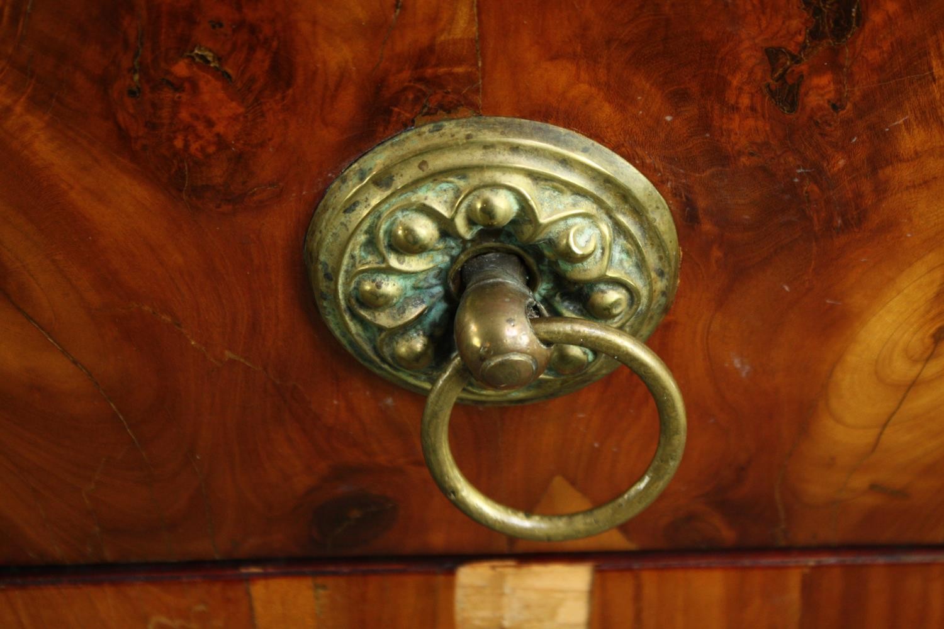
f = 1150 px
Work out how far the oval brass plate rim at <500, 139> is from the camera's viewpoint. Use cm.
15.3
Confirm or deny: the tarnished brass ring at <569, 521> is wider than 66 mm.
No
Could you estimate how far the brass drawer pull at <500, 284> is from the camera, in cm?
15.0
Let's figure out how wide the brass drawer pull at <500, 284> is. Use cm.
6.0
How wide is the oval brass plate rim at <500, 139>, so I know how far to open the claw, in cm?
5.0
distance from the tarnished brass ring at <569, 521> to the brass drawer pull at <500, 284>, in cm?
3.4
